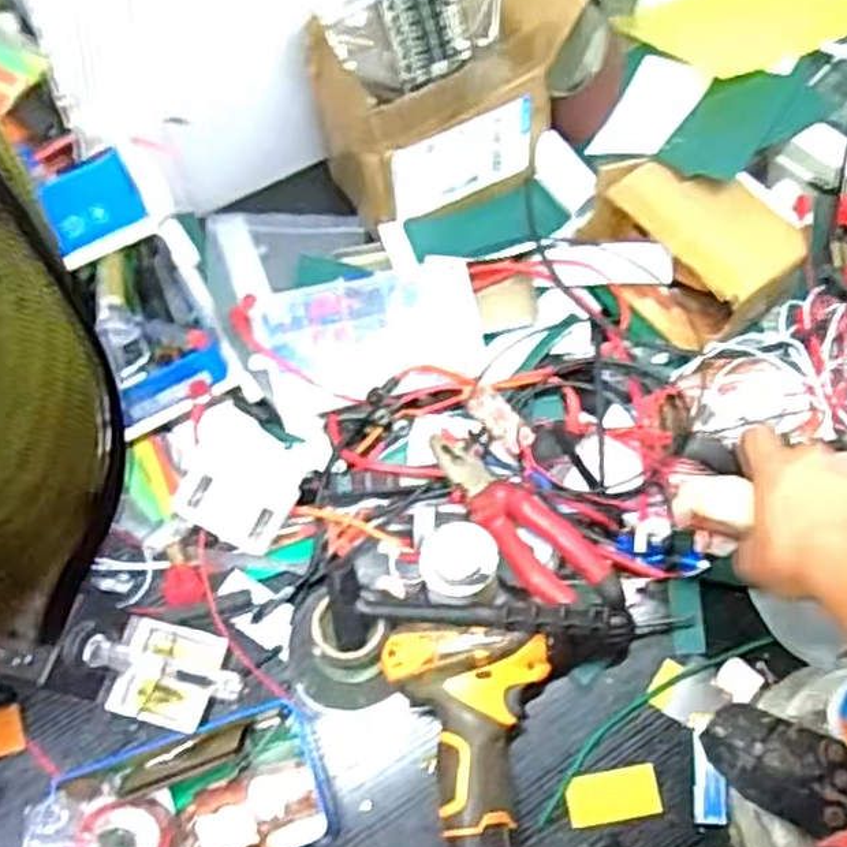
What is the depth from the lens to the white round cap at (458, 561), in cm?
64.7
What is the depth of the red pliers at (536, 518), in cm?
68.2
